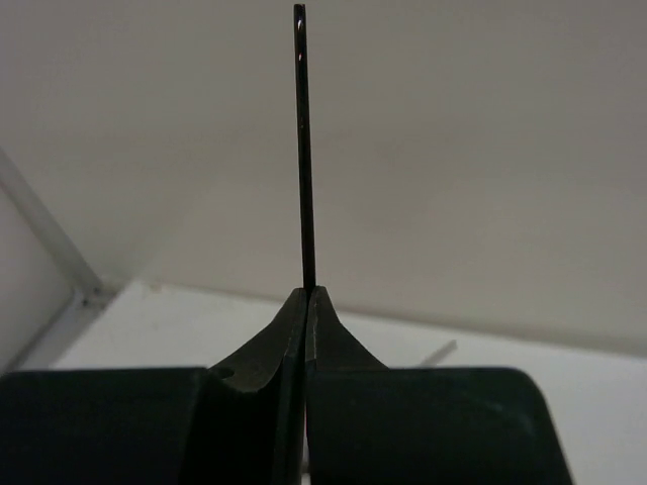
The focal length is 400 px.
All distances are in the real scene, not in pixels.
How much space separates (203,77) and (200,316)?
386mm

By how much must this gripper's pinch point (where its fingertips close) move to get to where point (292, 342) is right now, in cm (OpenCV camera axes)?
(-0.2, 0.3, -5.6)

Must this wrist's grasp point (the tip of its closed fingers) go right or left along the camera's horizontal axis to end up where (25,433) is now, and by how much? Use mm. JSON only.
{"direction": "left", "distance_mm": 18}

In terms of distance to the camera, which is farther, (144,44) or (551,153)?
(144,44)

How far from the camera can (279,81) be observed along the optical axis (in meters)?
0.373

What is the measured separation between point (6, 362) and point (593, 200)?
2.915ft

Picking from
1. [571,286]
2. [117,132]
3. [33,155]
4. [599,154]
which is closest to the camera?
[599,154]

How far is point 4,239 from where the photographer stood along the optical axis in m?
0.655

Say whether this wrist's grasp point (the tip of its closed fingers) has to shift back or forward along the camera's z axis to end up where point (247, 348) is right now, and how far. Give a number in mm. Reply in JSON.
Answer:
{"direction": "back", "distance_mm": 59}

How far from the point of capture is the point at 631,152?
1.057ft

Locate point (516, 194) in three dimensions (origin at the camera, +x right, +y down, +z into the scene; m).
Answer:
(0.180, -0.048, 0.376)

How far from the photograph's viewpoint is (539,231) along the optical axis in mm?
394

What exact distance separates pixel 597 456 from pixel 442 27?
42.9 centimetres

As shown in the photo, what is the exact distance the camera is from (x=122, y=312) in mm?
683

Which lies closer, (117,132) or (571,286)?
(571,286)

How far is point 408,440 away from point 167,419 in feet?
0.062

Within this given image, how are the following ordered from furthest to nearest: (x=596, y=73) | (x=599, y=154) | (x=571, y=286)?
(x=571, y=286) → (x=599, y=154) → (x=596, y=73)

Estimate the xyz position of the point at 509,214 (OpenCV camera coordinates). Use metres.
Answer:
(0.181, -0.030, 0.392)

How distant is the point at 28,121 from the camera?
0.509m

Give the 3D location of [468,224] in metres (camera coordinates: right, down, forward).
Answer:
(0.148, -0.021, 0.413)

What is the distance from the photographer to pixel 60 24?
0.401 meters

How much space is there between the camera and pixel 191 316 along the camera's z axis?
64.8cm

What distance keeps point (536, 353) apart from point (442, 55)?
37.6 cm

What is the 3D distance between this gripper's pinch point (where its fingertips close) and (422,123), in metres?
0.264

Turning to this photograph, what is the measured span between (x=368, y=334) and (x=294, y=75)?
353 mm

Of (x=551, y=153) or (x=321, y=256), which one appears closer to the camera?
(x=551, y=153)

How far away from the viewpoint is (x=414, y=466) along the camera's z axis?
2.9 cm
